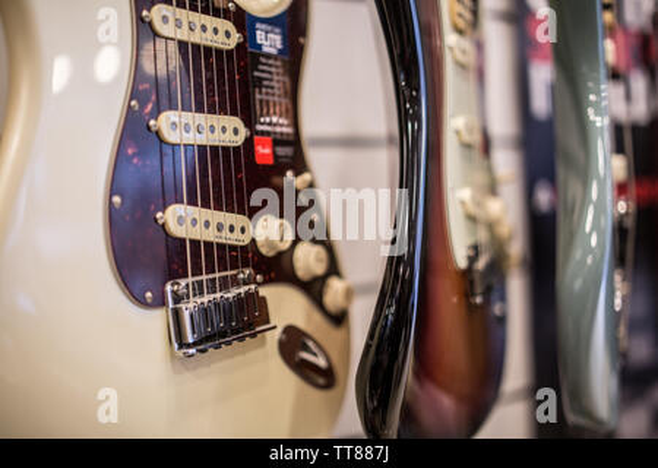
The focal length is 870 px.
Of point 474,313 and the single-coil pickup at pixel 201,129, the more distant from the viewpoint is point 474,313.
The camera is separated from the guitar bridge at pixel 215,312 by 0.514 meters.
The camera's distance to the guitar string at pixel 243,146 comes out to 0.542 meters.
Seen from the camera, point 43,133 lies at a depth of 0.469 meters.
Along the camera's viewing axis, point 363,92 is 0.728 meters out.
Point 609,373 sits 0.529 meters from the camera.
